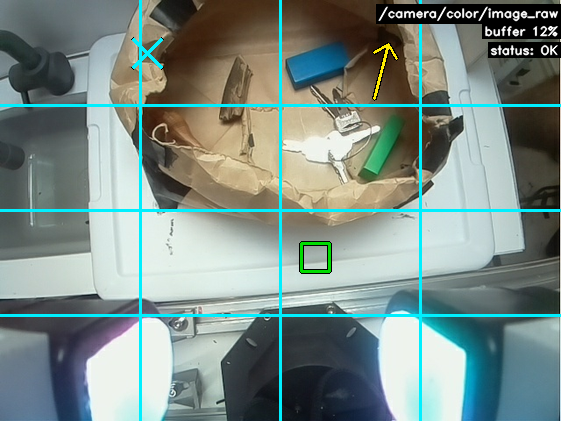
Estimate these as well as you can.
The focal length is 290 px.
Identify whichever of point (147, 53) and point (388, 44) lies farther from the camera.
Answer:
Of point (147, 53) and point (388, 44), the one farther from the camera is point (388, 44).
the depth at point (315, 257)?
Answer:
The range from the camera to point (315, 257) is 0.292 m.
